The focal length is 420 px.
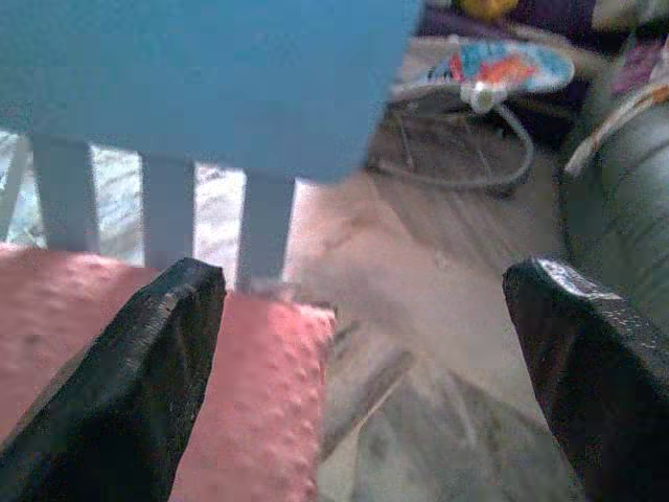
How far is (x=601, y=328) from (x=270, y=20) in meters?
0.292

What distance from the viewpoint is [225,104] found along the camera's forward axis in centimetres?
32.0

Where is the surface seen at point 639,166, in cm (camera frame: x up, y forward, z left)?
(15.3, 79.3, -57.6)

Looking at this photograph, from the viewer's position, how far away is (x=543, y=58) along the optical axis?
121.0 centimetres

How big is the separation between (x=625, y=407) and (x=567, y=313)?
17 mm

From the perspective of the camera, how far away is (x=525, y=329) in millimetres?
93

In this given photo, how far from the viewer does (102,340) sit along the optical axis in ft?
0.211

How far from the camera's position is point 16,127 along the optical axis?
0.327 meters

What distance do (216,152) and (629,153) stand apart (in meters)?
0.852

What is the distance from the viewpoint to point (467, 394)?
774mm

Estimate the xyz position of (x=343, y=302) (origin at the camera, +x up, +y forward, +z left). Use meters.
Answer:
(-0.113, 0.860, -0.017)

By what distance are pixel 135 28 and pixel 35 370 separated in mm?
243

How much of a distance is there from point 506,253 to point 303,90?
2.850 feet

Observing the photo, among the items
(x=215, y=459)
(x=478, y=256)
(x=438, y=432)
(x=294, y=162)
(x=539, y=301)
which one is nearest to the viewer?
(x=539, y=301)

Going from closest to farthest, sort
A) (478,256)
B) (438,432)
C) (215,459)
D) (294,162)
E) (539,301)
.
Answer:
1. (539,301)
2. (215,459)
3. (294,162)
4. (438,432)
5. (478,256)

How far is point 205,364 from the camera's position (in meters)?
0.092

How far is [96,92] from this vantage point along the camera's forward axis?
0.313m

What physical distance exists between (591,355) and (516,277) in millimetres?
29

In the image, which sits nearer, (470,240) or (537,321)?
(537,321)

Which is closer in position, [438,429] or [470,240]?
[438,429]

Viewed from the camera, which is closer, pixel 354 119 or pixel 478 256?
pixel 354 119

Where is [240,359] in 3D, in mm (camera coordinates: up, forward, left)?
(-87, 330, 74)

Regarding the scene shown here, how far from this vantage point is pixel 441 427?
722 mm
